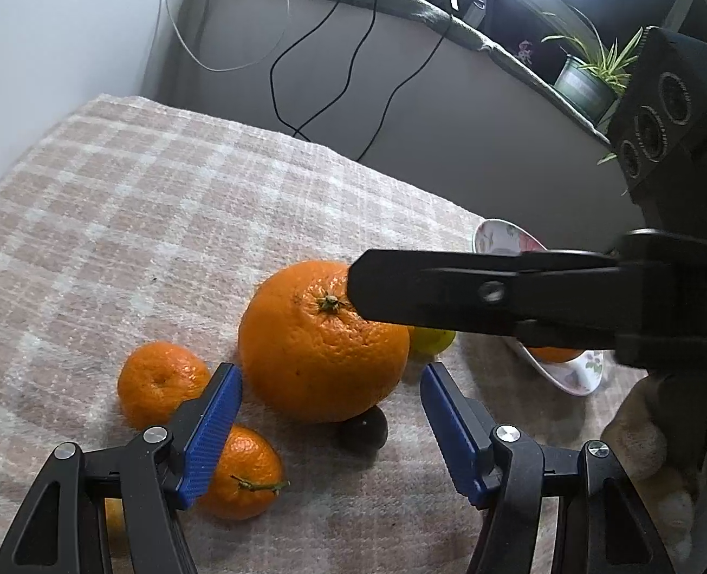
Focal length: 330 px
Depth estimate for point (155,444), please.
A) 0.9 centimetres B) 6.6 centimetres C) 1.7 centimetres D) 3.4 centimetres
B) 6.6 centimetres
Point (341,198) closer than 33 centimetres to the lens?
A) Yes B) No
A) Yes
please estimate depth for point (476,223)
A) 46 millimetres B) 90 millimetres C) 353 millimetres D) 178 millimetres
C) 353 millimetres
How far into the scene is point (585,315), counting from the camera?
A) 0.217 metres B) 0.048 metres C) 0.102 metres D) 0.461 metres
B) 0.048 metres
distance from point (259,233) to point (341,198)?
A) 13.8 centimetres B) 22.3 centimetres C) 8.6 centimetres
C) 8.6 centimetres
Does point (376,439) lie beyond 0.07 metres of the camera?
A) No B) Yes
B) Yes
